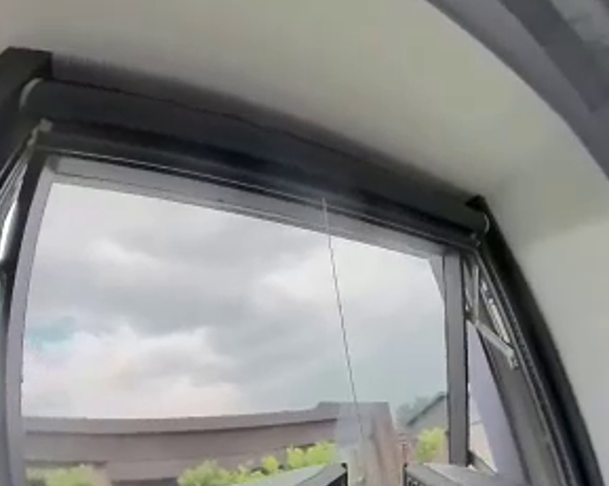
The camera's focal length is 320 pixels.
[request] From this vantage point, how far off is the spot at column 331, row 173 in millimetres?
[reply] 514
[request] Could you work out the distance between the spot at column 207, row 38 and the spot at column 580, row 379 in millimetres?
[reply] 817
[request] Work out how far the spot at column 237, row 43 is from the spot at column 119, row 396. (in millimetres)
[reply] 511
